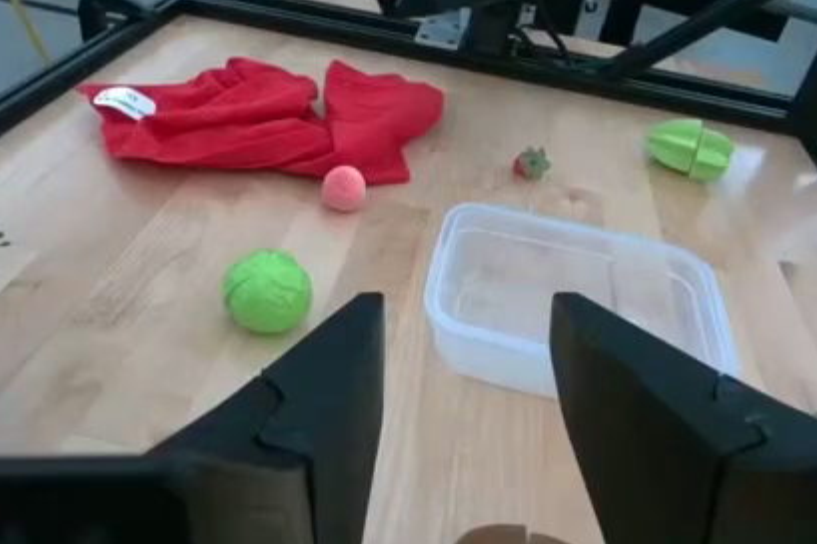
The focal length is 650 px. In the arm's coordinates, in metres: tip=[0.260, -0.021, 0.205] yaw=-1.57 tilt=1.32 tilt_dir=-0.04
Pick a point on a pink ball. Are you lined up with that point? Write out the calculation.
Pink ball: at (344, 181)
Going straight down, the gripper lands: below the picture
Gap right in the picture ≈ -0.038 m
Gap up in the picture ≈ 0.336 m
Picture right, in the arm's axes = (cos(yaw), sin(yaw)) = (cos(-1.57), sin(-1.57)) = (0.001, -1.000)
Picture up, in the arm's axes = (-sin(yaw), cos(yaw)) = (1.000, 0.001)
Move = gap right × picture right + gap up × picture up = -0.038 × (0.001, -1.000) + 0.336 × (1.000, 0.001) = (0.336, 0.038) m
New position = tip + move = (0.260, -0.021) + (0.336, 0.038) = (0.596, 0.017) m
Length of the move = √(0.336² + 0.038²) = 0.338 m
Lined up (within 0.02 m)? 0.338 ≥ 0.02, so no
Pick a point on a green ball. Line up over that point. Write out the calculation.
Green ball: at (264, 281)
Going straight down, the gripper lands: below the picture
Gap right in the picture ≈ -0.073 m
Gap up in the picture ≈ 0.206 m
Picture right, in the arm's axes = (cos(yaw), sin(yaw)) = (cos(-1.57), sin(-1.57)) = (0.001, -1.000)
Picture up, in the arm's axes = (-sin(yaw), cos(yaw)) = (1.000, 0.001)
Move = gap right × picture right + gap up × picture up = -0.073 × (0.001, -1.000) + 0.206 × (1.000, 0.001) = (0.206, 0.073) m
New position = tip + move = (0.260, -0.021) + (0.206, 0.073) = (0.466, 0.052) m
Length of the move = √(0.206² + 0.073²) = 0.219 m
Lined up before moving (within 0.02 m)? 0.219 ≥ 0.02, so no
